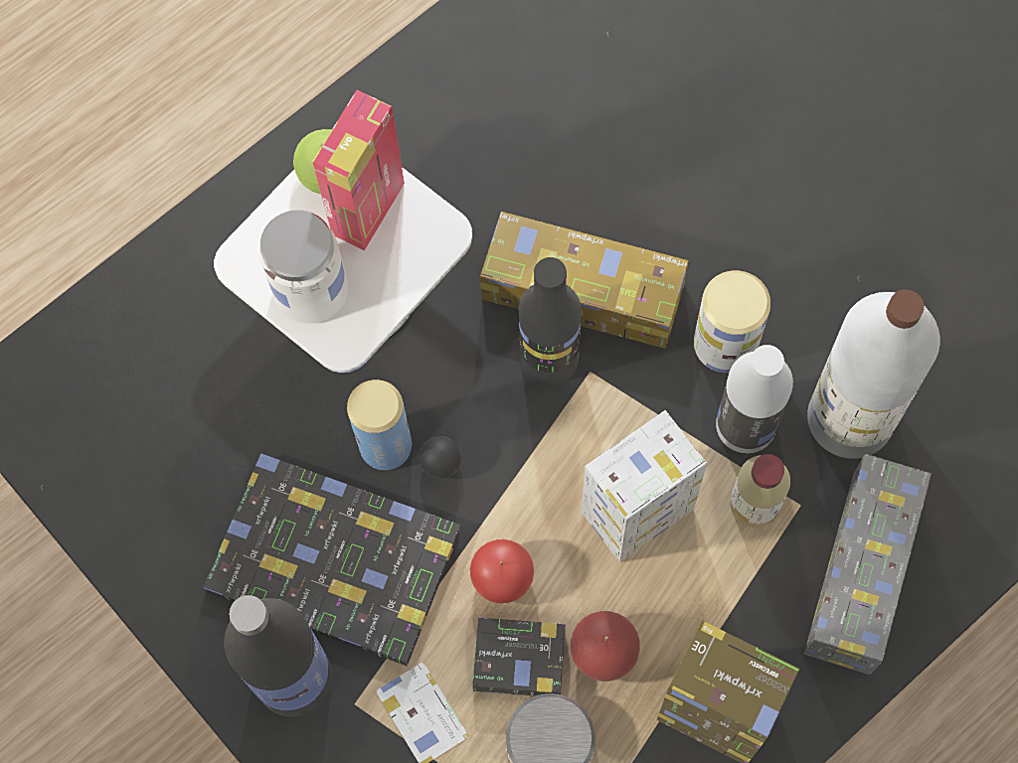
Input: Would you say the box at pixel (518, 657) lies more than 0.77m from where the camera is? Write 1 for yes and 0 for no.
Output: 1
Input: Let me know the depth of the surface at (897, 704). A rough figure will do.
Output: 2.6m
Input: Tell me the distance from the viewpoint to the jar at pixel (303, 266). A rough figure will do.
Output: 1.7m
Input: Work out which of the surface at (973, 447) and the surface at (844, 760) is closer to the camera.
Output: the surface at (973, 447)
